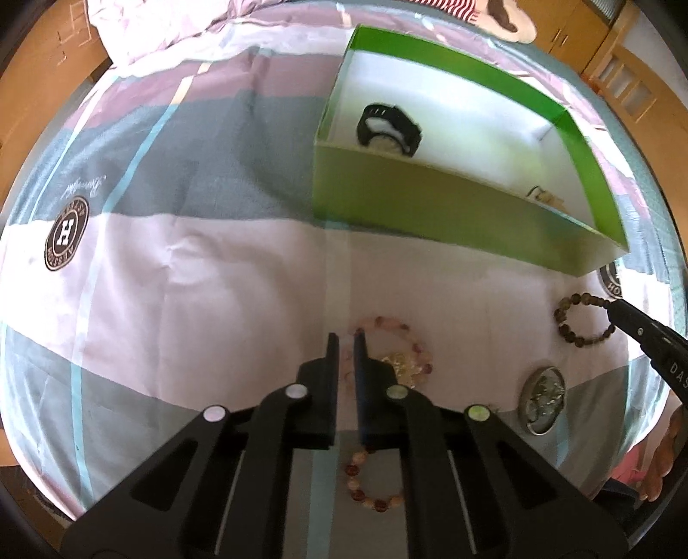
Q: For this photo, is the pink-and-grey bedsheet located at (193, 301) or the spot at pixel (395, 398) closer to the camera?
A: the spot at pixel (395, 398)
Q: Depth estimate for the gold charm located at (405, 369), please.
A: 15.1 cm
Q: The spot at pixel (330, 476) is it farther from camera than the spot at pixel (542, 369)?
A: no
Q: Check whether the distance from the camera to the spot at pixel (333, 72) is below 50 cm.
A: yes
